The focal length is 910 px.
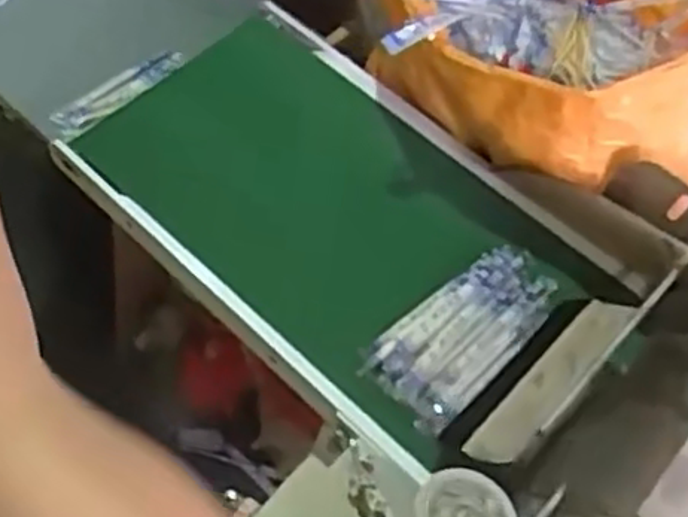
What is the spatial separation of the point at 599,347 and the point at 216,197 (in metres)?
0.536

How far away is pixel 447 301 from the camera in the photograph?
1130 millimetres

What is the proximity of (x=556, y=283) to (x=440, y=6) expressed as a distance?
0.371 m

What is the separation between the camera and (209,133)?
1320mm

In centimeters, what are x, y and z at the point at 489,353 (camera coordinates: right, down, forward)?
(16.3, 10.7, 110.4)

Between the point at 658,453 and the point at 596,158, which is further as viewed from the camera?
the point at 596,158

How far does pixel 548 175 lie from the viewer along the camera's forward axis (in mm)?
1203

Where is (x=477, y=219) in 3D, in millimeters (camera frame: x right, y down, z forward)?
(168, -52, 1212)

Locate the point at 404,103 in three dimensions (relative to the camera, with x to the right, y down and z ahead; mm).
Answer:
(85, -221, 1305)

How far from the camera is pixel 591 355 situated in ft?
3.405

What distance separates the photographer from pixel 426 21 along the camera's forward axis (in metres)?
1.148

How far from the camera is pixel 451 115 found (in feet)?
4.070

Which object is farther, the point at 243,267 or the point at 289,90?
the point at 289,90

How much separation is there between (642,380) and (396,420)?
293mm

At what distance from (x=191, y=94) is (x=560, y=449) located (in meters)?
0.692

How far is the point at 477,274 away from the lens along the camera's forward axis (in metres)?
1.156

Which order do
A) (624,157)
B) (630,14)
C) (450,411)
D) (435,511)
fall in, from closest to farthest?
(435,511) < (450,411) < (624,157) < (630,14)

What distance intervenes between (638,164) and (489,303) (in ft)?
0.802

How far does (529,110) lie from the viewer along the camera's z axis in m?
1.138

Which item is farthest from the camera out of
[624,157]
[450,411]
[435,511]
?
[624,157]

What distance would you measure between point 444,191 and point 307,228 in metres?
0.189

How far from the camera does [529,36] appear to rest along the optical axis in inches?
49.49

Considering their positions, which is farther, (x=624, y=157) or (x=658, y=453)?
(x=624, y=157)
